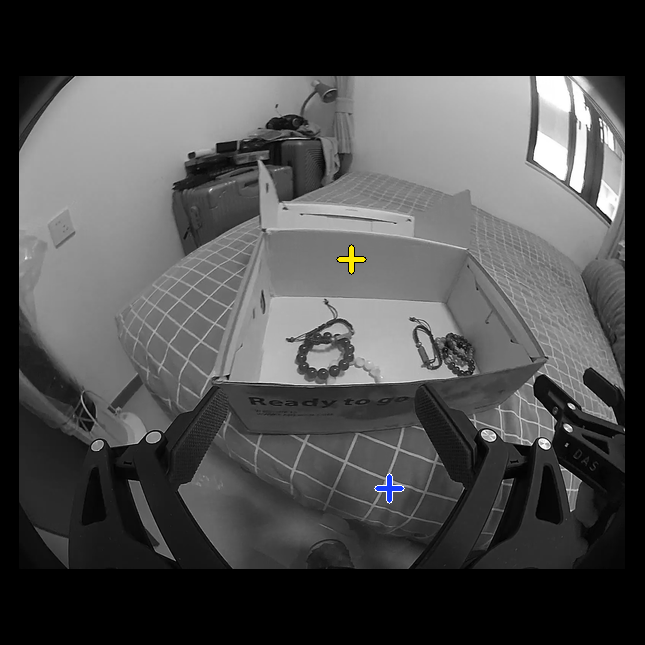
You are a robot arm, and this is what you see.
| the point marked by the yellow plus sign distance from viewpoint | 32.9 centimetres. |
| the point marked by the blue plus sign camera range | 19.1 centimetres. |
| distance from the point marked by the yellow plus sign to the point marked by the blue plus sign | 30.2 centimetres. |
